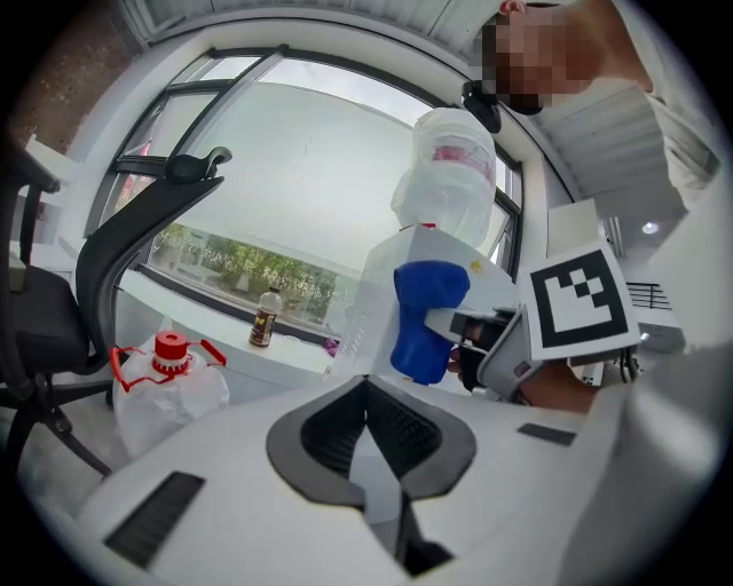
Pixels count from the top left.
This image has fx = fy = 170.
* **depth reading for the surface at column 379, row 432:** 88 mm
* **distance from camera to the surface at column 369, row 354:** 280 mm
* **farther one between the surface at column 213, row 361 and the surface at column 333, row 158:** the surface at column 333, row 158
